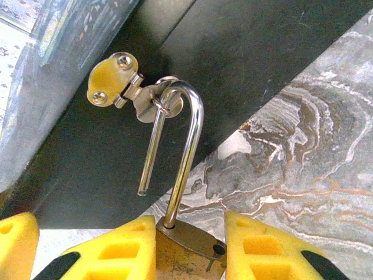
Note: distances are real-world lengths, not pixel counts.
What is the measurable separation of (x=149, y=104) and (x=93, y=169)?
1.77 inches

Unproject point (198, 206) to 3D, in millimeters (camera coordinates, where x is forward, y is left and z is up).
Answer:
(136, -7, -39)

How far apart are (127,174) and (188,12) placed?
0.274 ft

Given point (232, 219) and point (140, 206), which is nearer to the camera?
point (232, 219)

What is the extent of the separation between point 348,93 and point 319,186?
0.042m

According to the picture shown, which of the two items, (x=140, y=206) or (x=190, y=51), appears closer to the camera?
(x=190, y=51)

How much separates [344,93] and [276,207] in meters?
0.058

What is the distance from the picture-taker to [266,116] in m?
0.121

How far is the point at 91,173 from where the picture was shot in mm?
109

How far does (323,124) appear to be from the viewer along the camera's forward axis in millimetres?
101

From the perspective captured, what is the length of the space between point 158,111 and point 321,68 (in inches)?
3.20

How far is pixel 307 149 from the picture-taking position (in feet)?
0.338

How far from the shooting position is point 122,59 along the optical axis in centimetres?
7.4

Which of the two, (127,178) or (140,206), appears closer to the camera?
(127,178)

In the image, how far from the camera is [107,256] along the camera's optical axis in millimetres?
69

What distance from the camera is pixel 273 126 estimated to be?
0.384 feet

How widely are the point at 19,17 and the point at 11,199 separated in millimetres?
659

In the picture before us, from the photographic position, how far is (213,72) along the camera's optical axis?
97 mm

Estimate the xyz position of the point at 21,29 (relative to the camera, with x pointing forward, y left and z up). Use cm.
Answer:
(59.0, 42.6, 28.5)

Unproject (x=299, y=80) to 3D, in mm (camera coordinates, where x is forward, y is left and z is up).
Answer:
(114, -56, 30)

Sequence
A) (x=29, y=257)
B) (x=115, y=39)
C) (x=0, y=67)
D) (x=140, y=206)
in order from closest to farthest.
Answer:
(x=115, y=39) < (x=29, y=257) < (x=140, y=206) < (x=0, y=67)

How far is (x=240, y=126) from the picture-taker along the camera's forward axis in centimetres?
13.1

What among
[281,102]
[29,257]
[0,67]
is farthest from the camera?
[0,67]
